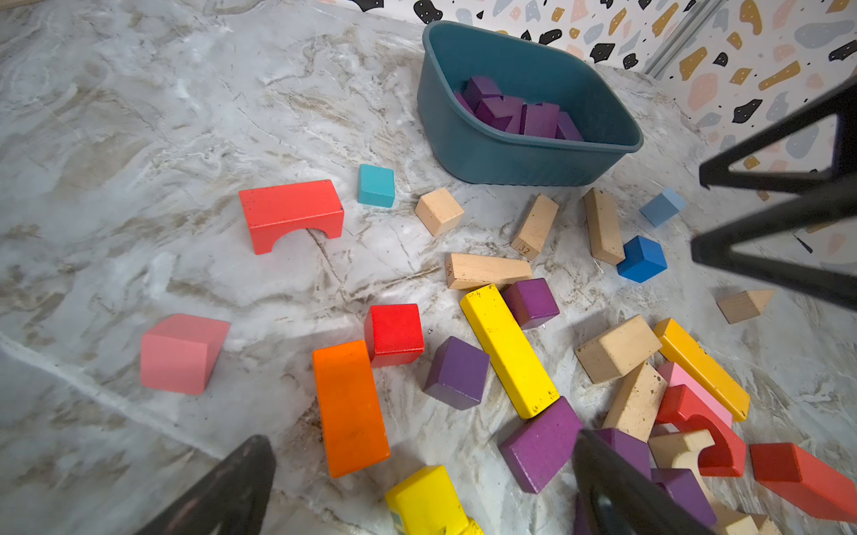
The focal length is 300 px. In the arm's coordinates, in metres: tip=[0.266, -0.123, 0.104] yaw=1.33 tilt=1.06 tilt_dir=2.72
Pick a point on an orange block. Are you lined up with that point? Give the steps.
Orange block: pixel (347, 407)
Where the gripper would land if lowered straight down: (384, 457)
Error right in the image ≈ -0.020 m
Error up in the image ≈ 0.020 m
Image right, in the arm's axes = (cos(yaw), sin(yaw)) = (cos(1.33), sin(1.33)) = (0.238, 0.971)
Image up, in the arm's axes = (-sin(yaw), cos(yaw)) = (-0.971, 0.238)
Move = error right × image right + error up × image up = -0.020 × (0.238, 0.971) + 0.020 × (-0.971, 0.238) = (-0.024, -0.015) m
Goal = tip + move = (0.266, -0.123) + (-0.024, -0.015) = (0.242, -0.138) m
Distance to move = √((-0.024)² + (-0.015)²) = 0.028 m
Lined up (within 0.02 m)? 0.028 ≥ 0.02, so no
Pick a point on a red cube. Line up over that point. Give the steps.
Red cube: pixel (394, 333)
Where the gripper would land if lowered straight down: (384, 457)
Error right in the image ≈ 0.002 m
Error up in the image ≈ 0.060 m
Image right, in the arm's axes = (cos(yaw), sin(yaw)) = (cos(1.33), sin(1.33)) = (0.238, 0.971)
Image up, in the arm's axes = (-sin(yaw), cos(yaw)) = (-0.971, 0.238)
Move = error right × image right + error up × image up = 0.002 × (0.238, 0.971) + 0.060 × (-0.971, 0.238) = (-0.058, 0.016) m
Goal = tip + move = (0.266, -0.123) + (-0.058, 0.016) = (0.208, -0.107) m
Distance to move = √((-0.058)² + 0.016²) = 0.060 m
Lined up already (within 0.02 m)? 0.060 ≥ 0.02, so no
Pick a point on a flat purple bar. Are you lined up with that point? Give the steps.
Flat purple bar: pixel (540, 445)
Where the gripper would land if lowered straight down: (384, 457)
Error right in the image ≈ 0.102 m
Error up in the image ≈ 0.009 m
Image right, in the arm's axes = (cos(yaw), sin(yaw)) = (cos(1.33), sin(1.33)) = (0.238, 0.971)
Image up, in the arm's axes = (-sin(yaw), cos(yaw)) = (-0.971, 0.238)
Move = error right × image right + error up × image up = 0.102 × (0.238, 0.971) + 0.009 × (-0.971, 0.238) = (0.016, 0.101) m
Goal = tip + move = (0.266, -0.123) + (0.016, 0.101) = (0.282, -0.022) m
Distance to move = √(0.016² + 0.101²) = 0.102 m
Lined up (within 0.02 m)? 0.102 ≥ 0.02, so no
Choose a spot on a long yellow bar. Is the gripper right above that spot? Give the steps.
Long yellow bar: pixel (508, 352)
Where the gripper would land if lowered straight down: (384, 457)
Error right in the image ≈ 0.086 m
Error up in the image ≈ 0.061 m
Image right, in the arm's axes = (cos(yaw), sin(yaw)) = (cos(1.33), sin(1.33)) = (0.238, 0.971)
Image up, in the arm's axes = (-sin(yaw), cos(yaw)) = (-0.971, 0.238)
Move = error right × image right + error up × image up = 0.086 × (0.238, 0.971) + 0.061 × (-0.971, 0.238) = (-0.039, 0.098) m
Goal = tip + move = (0.266, -0.123) + (-0.039, 0.098) = (0.227, -0.025) m
Distance to move = √((-0.039)² + 0.098²) = 0.105 m
Lined up (within 0.02 m)? 0.105 ≥ 0.02, so no
